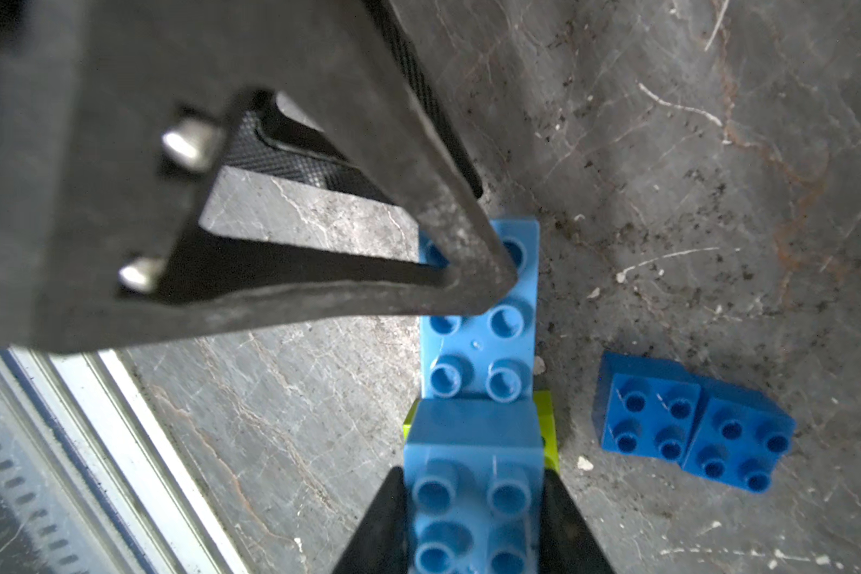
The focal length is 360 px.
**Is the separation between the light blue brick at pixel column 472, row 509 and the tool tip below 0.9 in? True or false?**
true

